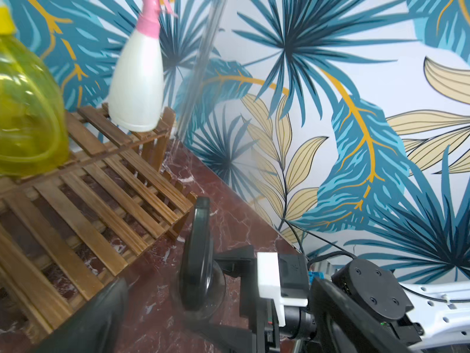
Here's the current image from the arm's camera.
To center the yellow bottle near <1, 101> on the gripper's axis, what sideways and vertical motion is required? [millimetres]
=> left: 178; up: 66
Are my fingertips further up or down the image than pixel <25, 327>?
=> up
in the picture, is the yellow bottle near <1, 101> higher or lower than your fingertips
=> higher
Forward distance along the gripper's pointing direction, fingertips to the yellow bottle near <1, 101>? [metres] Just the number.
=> 0.11
